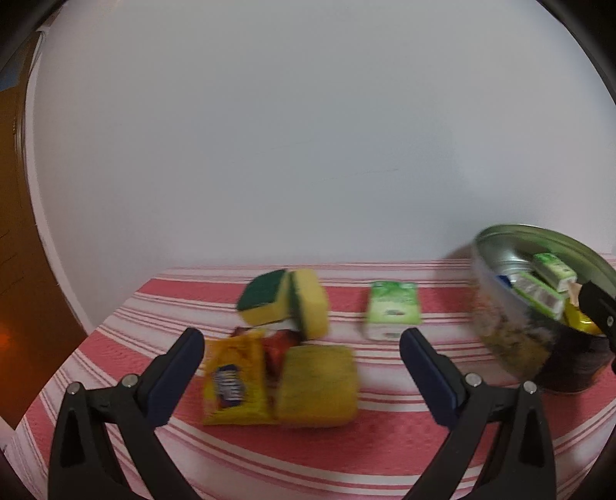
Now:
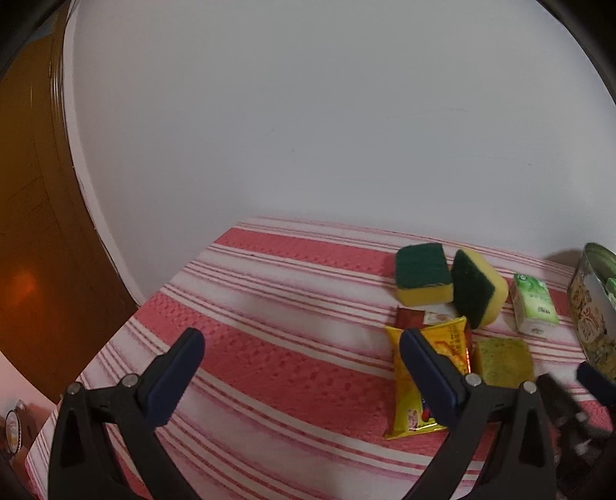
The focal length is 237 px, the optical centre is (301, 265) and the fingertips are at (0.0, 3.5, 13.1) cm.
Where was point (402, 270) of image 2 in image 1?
[242, 296]
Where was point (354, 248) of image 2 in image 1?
[225, 284]
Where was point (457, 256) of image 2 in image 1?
[287, 278]
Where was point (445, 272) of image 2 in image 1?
[271, 293]
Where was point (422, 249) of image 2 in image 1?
[267, 276]
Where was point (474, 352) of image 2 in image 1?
[275, 358]
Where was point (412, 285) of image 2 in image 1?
[244, 307]
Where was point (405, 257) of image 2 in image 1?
[252, 285]
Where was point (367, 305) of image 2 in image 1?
[220, 328]
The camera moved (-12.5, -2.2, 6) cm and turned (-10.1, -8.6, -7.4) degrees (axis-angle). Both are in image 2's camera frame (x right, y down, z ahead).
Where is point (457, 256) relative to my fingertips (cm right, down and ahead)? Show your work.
In image 1: (287, 278)
Lens distortion: too large to triangulate
Estimated depth ≈ 19.0 cm
Right of the camera ≈ 14.7 cm
Down from the camera ≈ -0.8 cm
From the fingertips = (right, down, depth) − fingertips = (14.7, -0.8, 19.0) − (0.0, 3.5, 13.1) = (14.7, -4.3, 5.9) cm
Between the fingers? no
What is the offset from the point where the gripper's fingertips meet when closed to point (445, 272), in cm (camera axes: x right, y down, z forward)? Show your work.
In image 1: (271, 293)
Lens distortion: too large to triangulate
Estimated depth ≈ 18.7 cm
Right of the camera ≈ 13.0 cm
Down from the camera ≈ 0.6 cm
From the fingertips = (right, down, depth) − fingertips = (13.0, 0.6, 18.7) − (0.0, 3.5, 13.1) = (13.0, -2.9, 5.6) cm
Between the fingers? no
